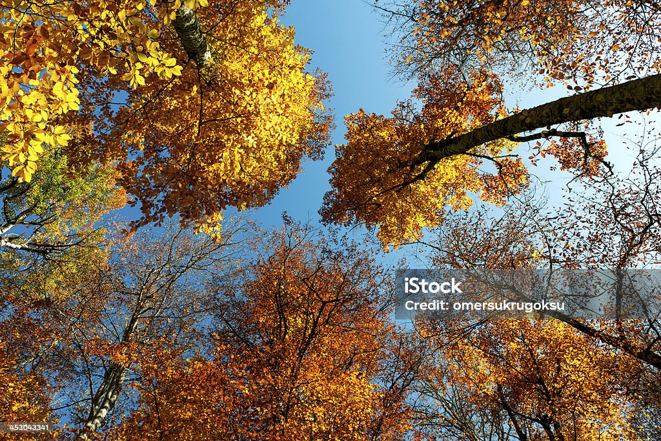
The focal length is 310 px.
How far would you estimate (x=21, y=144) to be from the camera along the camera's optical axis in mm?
2566

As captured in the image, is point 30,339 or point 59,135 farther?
point 30,339

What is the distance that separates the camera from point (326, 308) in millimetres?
14898

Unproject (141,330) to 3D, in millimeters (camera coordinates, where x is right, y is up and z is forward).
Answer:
(-8442, -4921, 13938)

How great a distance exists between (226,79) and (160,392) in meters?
11.2

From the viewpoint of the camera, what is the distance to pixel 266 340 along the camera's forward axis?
1442cm

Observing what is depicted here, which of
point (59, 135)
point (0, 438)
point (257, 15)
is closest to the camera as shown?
point (59, 135)

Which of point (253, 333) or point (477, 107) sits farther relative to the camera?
point (253, 333)

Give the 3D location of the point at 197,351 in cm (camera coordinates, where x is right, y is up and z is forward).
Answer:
(-667, -657, 1568)

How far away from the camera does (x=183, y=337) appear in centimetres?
1493

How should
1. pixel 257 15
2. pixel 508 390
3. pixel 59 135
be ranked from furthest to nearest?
pixel 508 390 > pixel 257 15 > pixel 59 135

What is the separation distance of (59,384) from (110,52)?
17.8 m

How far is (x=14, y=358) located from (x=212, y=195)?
13682 mm

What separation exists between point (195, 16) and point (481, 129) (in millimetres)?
6231

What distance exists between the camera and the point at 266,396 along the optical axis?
10383 mm

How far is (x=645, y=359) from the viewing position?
252 inches

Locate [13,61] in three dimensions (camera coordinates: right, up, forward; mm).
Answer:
(-2308, 1157, 2268)

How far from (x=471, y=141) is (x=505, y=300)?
5917mm

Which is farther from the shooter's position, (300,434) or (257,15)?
(300,434)

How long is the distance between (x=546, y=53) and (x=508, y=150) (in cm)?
435

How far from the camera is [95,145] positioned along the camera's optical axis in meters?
7.91

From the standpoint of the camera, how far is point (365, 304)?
691 inches

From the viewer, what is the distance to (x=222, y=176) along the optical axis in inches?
263
